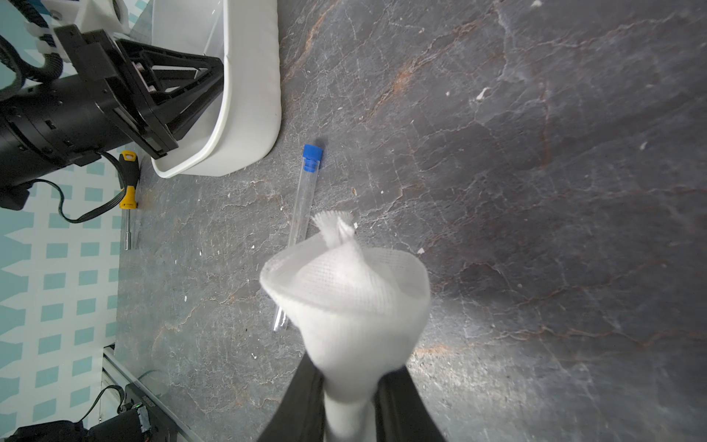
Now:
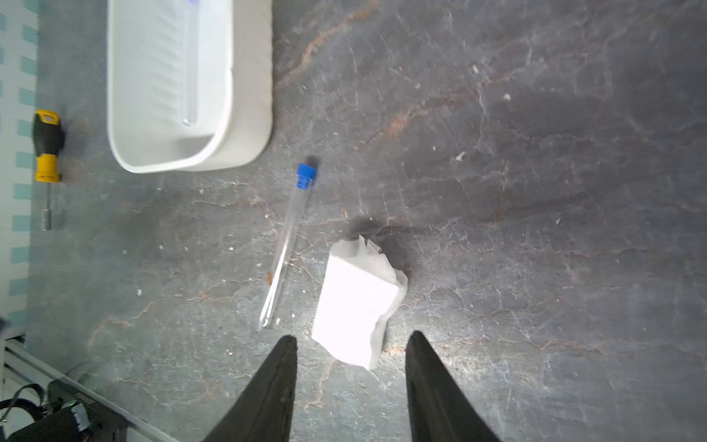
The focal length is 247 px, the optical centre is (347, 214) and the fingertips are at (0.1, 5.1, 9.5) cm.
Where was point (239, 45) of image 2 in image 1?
[237, 36]
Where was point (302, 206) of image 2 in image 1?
[312, 192]
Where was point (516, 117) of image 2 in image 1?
[553, 24]
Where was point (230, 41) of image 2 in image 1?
[227, 32]
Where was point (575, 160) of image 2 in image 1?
[660, 52]
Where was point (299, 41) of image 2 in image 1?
[302, 29]
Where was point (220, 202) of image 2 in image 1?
[243, 203]
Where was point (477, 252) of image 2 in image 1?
[520, 211]
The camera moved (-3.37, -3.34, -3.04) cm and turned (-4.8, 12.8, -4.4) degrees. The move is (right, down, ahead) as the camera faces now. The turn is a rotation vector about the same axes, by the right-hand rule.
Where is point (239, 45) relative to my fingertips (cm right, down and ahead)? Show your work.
In image 1: (237, 36)
Lens distortion: small
Without the rotation = (237, 36) rotated by (4.8, -12.8, 4.4) degrees = (169, -39)
Parallax in y = -39 - 45 = -84 px
Pixels from centre = -39 - 214 = -253 px
Depth = (focal length · move down - pixels from centre · move ahead) / parallax = (247 · (-3.34) - (-253) · (-3.04)) / (-84) = (-824.98 - 769.12) / (-84) = -1594.1 / (-84) = 19.0 cm
Right of the camera ≈ -8.3 cm
Down from the camera ≈ -12.1 cm
From the fingertips = (right, down, depth) - fingertips = (-8.3, -12.1, 19.0) - (0.1, 5.1, 9.5) = (-8.4, -17.2, 9.5) cm
Between the fingers? no
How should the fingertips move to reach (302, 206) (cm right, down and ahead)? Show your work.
In image 1: (312, 192)
Lens distortion: small
Without the rotation = (312, 192) rotated by (4.8, -12.8, 4.4) degrees = (255, 164)
Parallax in x = 255 - 302 = -47 px
Pixels from centre = 255 - 347 = -92 px
Depth = (focal length · move right - pixels from centre · move ahead) / parallax = (247 · (-3.37) - (-92) · (-3.04)) / (-47) = (-832.39 - 279.68) / (-47) = -1112.07 / (-47) = 23.7 cm
Right of the camera = (x - centre x) · depth / focal length = (302 - 347) · 23.7 / 247 = -4.3 cm
Down from the camera = (y - centre y) · depth / focal length = (206 - 214) · 23.7 / 247 = -0.8 cm
From the fingertips = (right, down, depth) - fingertips = (-4.3, -0.8, 23.7) - (0.1, 5.1, 9.5) = (-4.4, -5.9, 14.2) cm
Between the fingers? no
